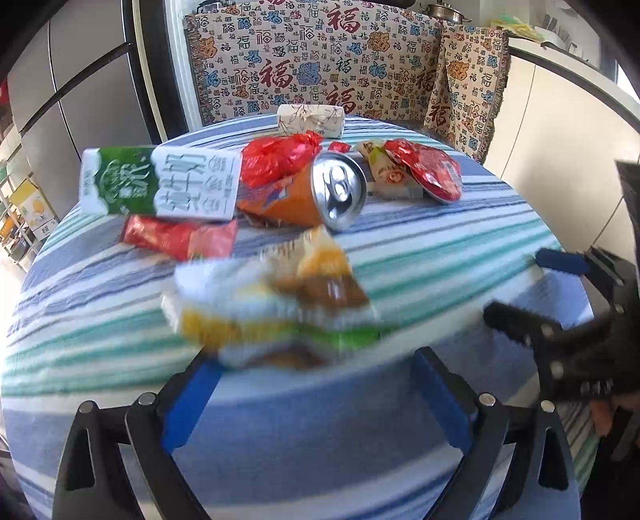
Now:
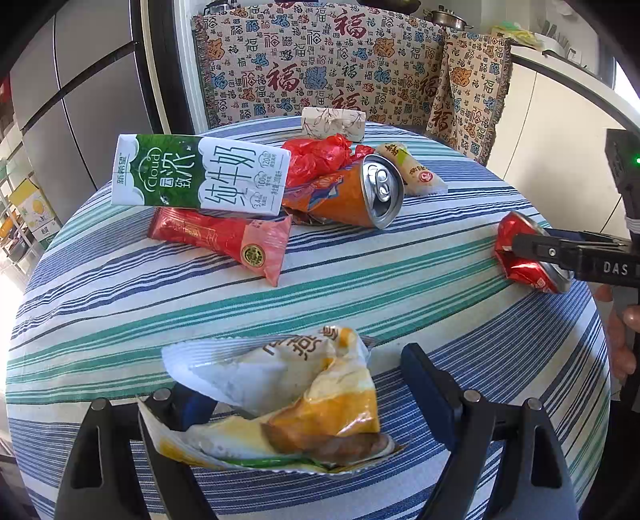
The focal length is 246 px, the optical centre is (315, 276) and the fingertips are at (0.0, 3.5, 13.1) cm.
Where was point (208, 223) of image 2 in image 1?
[163, 230]
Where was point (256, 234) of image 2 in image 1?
[201, 240]
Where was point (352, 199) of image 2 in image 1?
[302, 201]
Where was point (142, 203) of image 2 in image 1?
[106, 212]
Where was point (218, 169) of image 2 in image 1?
[170, 176]
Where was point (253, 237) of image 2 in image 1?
[197, 242]
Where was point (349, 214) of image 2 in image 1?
[302, 216]
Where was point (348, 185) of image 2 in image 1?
[298, 186]
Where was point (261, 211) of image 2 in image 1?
[213, 215]
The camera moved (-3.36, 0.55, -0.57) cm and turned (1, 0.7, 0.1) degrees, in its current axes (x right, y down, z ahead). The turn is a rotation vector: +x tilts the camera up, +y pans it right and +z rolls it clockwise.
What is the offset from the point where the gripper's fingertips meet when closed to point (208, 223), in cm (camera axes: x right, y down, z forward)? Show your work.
Same point in image 1: (163, 230)
Lens distortion: too large to triangulate
Depth: about 13.7 cm
Right of the camera: about -6.5 cm
Down from the camera: about -3.2 cm
From the fingertips = (right, down, depth) - fingertips = (-6.5, -3.2, 13.7) - (0.0, 3.5, 13.1) = (-6.5, -6.7, 0.6) cm
Between the fingers? no
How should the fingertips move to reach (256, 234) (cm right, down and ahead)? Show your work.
Same point in image 1: (201, 240)
Lens distortion: too large to triangulate
Depth: about 13.2 cm
Right of the camera = (x - centre x) * depth / focal length = (256 - 315) * 13.2 / 246 = -3.2 cm
Down from the camera = (y - centre y) * depth / focal length = (234 - 276) * 13.2 / 246 = -2.3 cm
From the fingertips = (right, down, depth) - fingertips = (-3.2, -2.3, 13.2) - (0.0, 3.5, 13.1) = (-3.2, -5.8, 0.1) cm
Between the fingers? no
